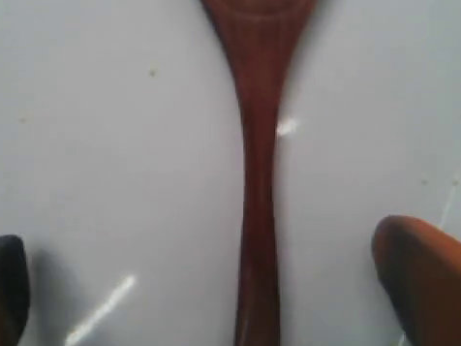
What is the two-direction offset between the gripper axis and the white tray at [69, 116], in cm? Go 3.9 centimetres left and 3.2 centimetres up.
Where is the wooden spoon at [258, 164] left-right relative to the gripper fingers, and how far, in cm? About 1.3 centimetres right.
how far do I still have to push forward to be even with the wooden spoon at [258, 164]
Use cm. I'd say 1.4 centimetres.
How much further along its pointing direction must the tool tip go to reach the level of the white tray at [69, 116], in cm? Still 2.8 centimetres.
